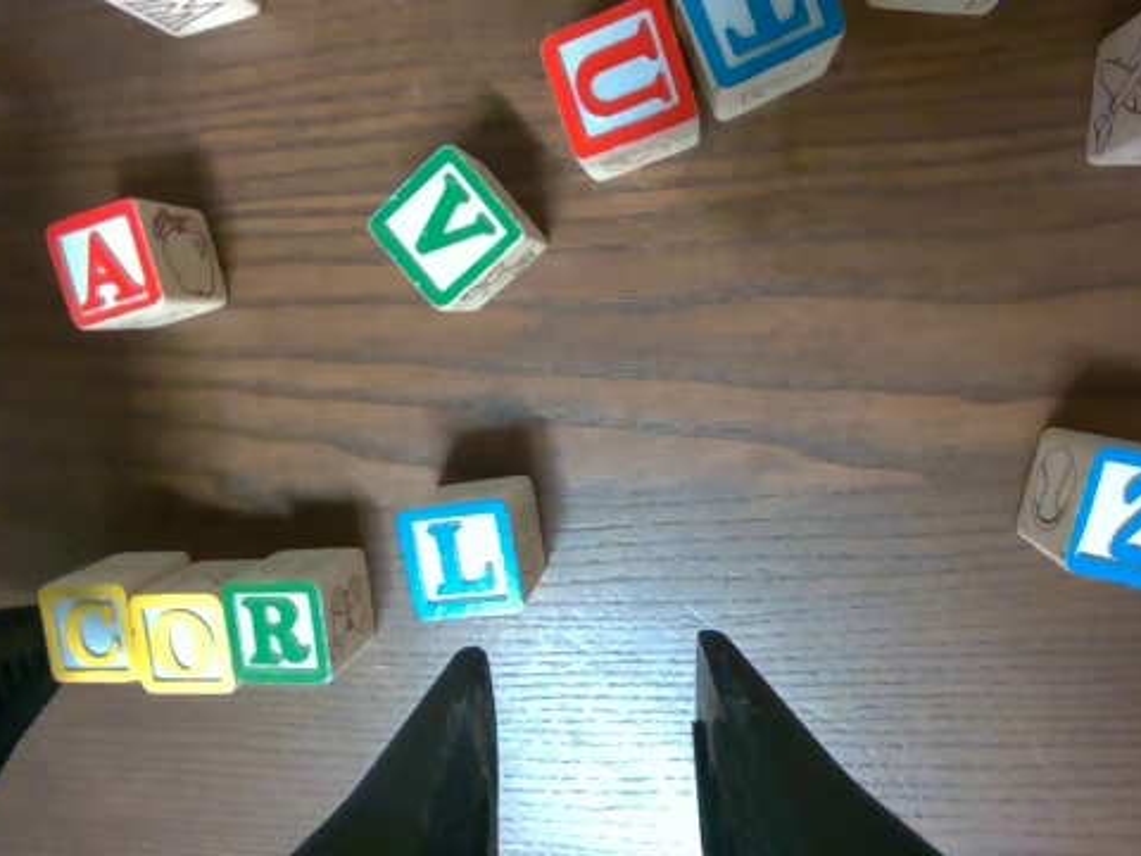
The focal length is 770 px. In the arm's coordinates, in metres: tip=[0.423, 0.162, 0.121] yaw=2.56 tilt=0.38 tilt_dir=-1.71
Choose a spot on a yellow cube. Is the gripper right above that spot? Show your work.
Yellow cube: pixel (86, 619)
Where the gripper would land: (650, 509)
Offset right in the picture ≈ -0.156 m
Offset up in the picture ≈ -0.032 m
Picture right, in the arm's axes = (cos(yaw), sin(yaw)) = (cos(2.56), sin(2.56)) = (-0.836, 0.549)
Picture up, in the arm's axes = (-sin(yaw), cos(yaw)) = (-0.549, -0.836)
Move = offset right × picture right + offset up × picture up = -0.156 × (-0.836, 0.549) + (-0.032) × (-0.549, -0.836) = (0.148, -0.059) m
Target = tip + move = (0.423, 0.162) + (0.148, -0.059) = (0.571, 0.103) m
Distance to move = √(0.148² + (-0.059)²) = 0.159 m
Lined up (within 0.02 m)? 0.159 ≥ 0.02, so no
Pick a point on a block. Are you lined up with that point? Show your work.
Block: pixel (1127, 507)
Where the gripper would land: (650, 509)
Offset right in the picture ≈ 0.109 m
Offset up in the picture ≈ 0.011 m
Picture right, in the arm's axes = (cos(yaw), sin(yaw)) = (cos(2.56), sin(2.56)) = (-0.836, 0.549)
Picture up, in the arm's axes = (-sin(yaw), cos(yaw)) = (-0.549, -0.836)
Move = offset right × picture right + offset up × picture up = 0.109 × (-0.836, 0.549) + 0.011 × (-0.549, -0.836) = (-0.097, 0.051) m
Target = tip + move = (0.423, 0.162) + (-0.097, 0.051) = (0.326, 0.213) m
Distance to move = √((-0.097)² + 0.051²) = 0.110 m
Lined up (within 0.02 m)? 0.110 ≥ 0.02, so no
